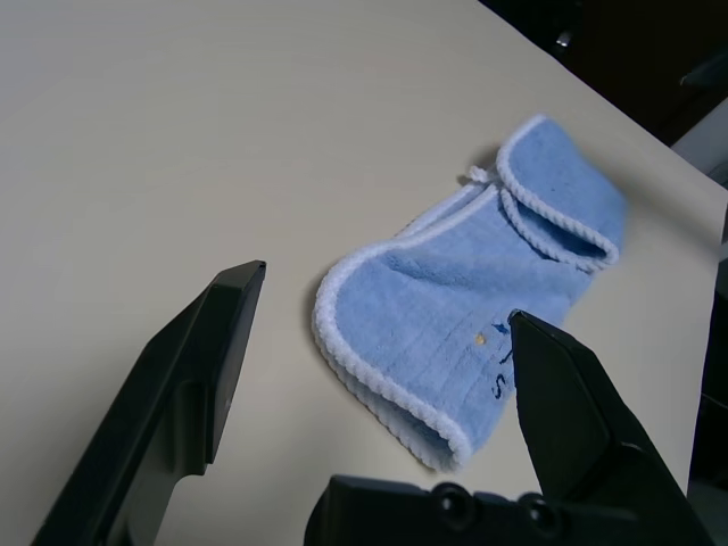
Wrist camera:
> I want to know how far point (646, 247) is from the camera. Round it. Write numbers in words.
thirty-seven centimetres
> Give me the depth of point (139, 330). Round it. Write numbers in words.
eighteen centimetres
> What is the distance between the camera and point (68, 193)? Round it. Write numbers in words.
twenty centimetres
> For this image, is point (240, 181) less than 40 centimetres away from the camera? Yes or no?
yes
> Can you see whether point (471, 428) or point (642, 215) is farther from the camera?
point (642, 215)
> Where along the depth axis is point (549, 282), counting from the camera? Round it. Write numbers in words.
twenty-eight centimetres
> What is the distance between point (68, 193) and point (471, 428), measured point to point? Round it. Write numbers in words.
twenty-one centimetres
